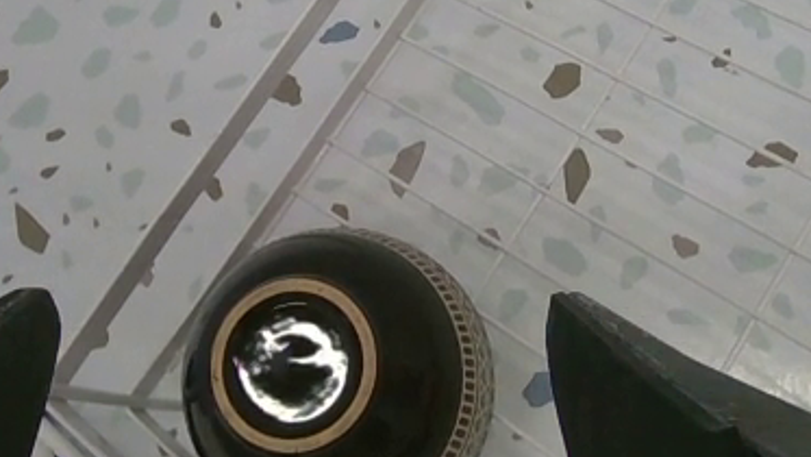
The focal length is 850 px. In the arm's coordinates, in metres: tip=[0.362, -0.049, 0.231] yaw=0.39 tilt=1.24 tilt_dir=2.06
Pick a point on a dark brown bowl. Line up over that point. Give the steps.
Dark brown bowl: at (338, 384)
Where the gripper would land: (424, 400)
Offset right in the picture ~ -0.023 m
Offset up in the picture ~ 0.004 m
Picture right, in the arm's axes = (cos(yaw), sin(yaw)) = (cos(0.39), sin(0.39)) = (0.925, 0.380)
Picture up, in the arm's axes = (-sin(yaw), cos(yaw)) = (-0.380, 0.925)
Move = offset right * picture right + offset up * picture up = -0.023 * (0.925, 0.380) + 0.004 * (-0.380, 0.925) = (-0.023, -0.005) m
Goal = tip + move = (0.362, -0.049) + (-0.023, -0.005) = (0.339, -0.054) m
Length of the move = sqrt((-0.023)**2 + (-0.005)**2) = 0.024 m
Lined up to begin with (within 0.02 m)? 0.024 >= 0.02, so no
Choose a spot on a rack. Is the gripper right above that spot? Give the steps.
Rack: at (507, 59)
Where the gripper would land: (424, 400)
Offset right in the picture ~ 0.028 m
Offset up in the picture ~ 0.161 m
Picture right, in the arm's axes = (cos(yaw), sin(yaw)) = (cos(0.39), sin(0.39)) = (0.925, 0.380)
Picture up, in the arm's axes = (-sin(yaw), cos(yaw)) = (-0.380, 0.925)
Move = offset right * picture right + offset up * picture up = 0.028 * (0.925, 0.380) + 0.161 * (-0.380, 0.925) = (-0.035, 0.160) m
Goal = tip + move = (0.362, -0.049) + (-0.035, 0.160) = (0.327, 0.111) m
Length of the move = sqrt((-0.035)**2 + 0.160**2) = 0.164 m
Lined up (within 0.02 m)? 0.164 >= 0.02, so no
